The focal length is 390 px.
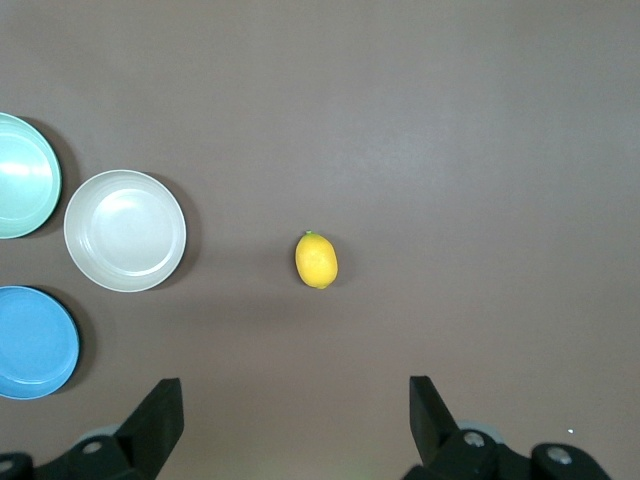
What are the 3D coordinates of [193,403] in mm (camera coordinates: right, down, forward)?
(-226, 284, 676)

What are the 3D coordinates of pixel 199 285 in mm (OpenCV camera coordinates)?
(-207, 74, 651)

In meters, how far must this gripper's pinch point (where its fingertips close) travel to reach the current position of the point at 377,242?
0.49

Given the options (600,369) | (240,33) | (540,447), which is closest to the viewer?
(540,447)

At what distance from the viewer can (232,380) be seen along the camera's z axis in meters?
0.67

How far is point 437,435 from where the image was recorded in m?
0.11

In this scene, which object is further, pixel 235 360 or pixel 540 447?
pixel 235 360

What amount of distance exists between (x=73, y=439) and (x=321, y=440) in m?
0.45

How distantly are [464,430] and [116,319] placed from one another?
0.68 metres

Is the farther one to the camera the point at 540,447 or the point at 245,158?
the point at 245,158

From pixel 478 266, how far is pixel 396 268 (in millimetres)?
136

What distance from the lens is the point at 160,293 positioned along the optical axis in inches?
25.74

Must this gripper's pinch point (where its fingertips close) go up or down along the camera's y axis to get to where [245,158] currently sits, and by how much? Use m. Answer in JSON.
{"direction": "up", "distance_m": 0.194}

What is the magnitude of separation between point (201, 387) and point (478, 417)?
486mm

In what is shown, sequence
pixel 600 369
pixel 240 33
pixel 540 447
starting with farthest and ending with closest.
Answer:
1. pixel 600 369
2. pixel 240 33
3. pixel 540 447

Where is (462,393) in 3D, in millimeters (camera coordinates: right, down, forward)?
(242, 262, 664)

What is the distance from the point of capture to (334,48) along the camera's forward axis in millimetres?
603

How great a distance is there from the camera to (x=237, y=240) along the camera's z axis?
0.64 meters

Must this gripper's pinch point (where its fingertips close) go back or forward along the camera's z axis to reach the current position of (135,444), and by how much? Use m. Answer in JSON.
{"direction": "back", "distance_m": 0.050}

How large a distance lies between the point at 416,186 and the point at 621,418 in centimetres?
54.0

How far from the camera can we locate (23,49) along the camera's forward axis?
0.61 metres

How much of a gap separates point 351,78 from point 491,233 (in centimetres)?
33.7

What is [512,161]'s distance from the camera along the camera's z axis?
0.62 metres

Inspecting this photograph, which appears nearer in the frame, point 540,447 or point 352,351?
point 540,447

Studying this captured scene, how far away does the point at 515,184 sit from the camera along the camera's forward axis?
2.041ft

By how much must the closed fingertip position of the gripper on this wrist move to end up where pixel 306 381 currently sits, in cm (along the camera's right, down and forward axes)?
(-1.6, 18.2, 50.3)

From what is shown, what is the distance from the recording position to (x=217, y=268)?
647mm
